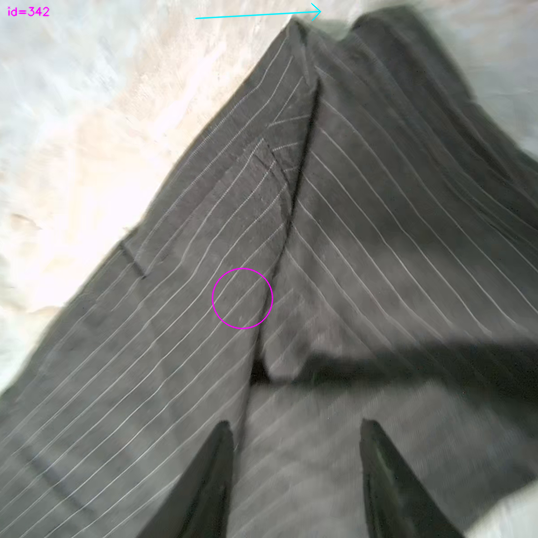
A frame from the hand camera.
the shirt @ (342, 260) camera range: 175 millimetres
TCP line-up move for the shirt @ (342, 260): right 30 millimetres, up 11 millimetres
